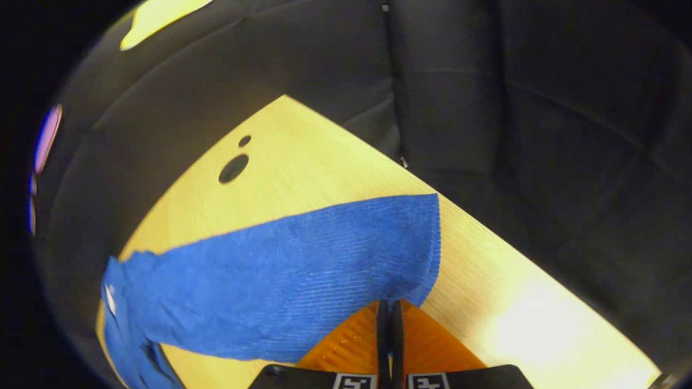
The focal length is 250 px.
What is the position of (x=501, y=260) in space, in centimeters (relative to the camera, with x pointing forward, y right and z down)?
(11.5, 8.9, 4.2)

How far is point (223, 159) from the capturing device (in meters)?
0.323

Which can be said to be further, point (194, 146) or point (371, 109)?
point (371, 109)

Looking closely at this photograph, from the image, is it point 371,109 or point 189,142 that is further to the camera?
point 371,109

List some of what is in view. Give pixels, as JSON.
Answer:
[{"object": "sleeve", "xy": [296, 270]}]

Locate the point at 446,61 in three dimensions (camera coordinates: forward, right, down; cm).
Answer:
(37.3, 17.5, -29.7)

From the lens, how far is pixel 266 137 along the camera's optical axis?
306mm

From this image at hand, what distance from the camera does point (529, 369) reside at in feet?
0.224

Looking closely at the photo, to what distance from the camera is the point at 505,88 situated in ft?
1.106

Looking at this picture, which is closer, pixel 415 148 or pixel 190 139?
pixel 190 139

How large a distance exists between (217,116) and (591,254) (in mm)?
852

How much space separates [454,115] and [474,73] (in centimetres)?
13.3

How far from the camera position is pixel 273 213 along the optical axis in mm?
208

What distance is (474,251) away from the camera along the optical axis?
0.412ft

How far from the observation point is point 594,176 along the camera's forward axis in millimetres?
256

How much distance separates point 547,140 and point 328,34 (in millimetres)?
456

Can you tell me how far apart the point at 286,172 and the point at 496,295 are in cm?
21.3

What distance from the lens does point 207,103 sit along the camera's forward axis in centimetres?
33.3
